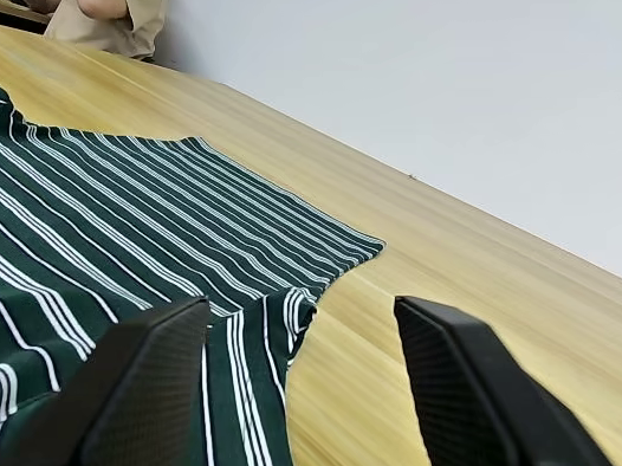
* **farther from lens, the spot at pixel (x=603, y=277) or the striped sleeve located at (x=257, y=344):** the spot at pixel (x=603, y=277)
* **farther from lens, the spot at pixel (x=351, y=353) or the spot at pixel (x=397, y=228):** the spot at pixel (x=397, y=228)
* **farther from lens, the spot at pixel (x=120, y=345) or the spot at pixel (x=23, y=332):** the spot at pixel (x=23, y=332)
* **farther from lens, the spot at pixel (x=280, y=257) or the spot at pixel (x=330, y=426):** the spot at pixel (x=280, y=257)
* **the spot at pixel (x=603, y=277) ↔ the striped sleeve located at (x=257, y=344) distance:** 654 mm
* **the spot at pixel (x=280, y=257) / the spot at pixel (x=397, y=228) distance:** 229 mm
